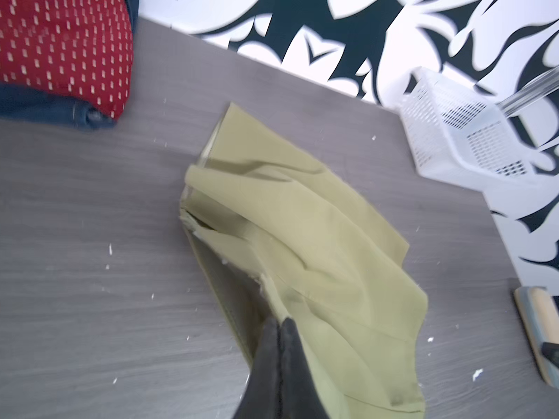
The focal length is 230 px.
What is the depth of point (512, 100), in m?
0.66
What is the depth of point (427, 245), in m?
0.48
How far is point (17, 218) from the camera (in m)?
0.24
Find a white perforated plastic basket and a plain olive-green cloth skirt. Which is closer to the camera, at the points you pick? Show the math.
White perforated plastic basket: at (463, 134), depth ≈ 72.5 cm
Plain olive-green cloth skirt: at (300, 254), depth ≈ 31.2 cm
Comparison: 31.2 < 72.5
Closer to the camera: plain olive-green cloth skirt
